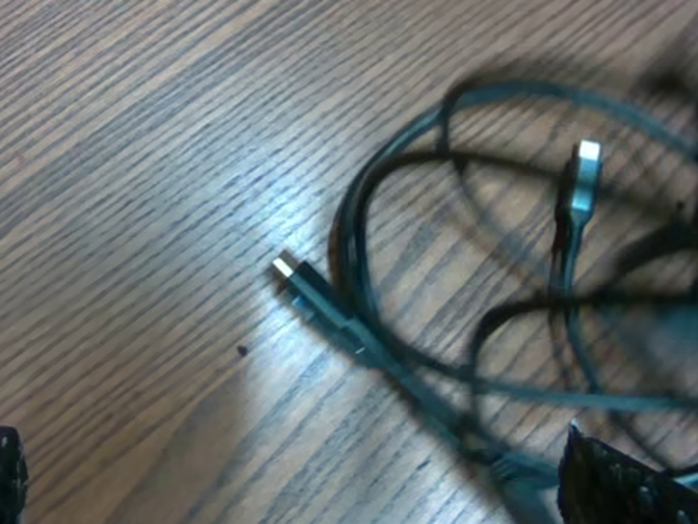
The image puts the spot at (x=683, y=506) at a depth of 7.3 centimetres.
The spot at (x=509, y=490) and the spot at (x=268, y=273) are 11.4 centimetres apart.
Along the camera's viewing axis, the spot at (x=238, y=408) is 18.2 centimetres out.
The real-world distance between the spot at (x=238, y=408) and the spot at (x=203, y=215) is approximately 6.6 centimetres.
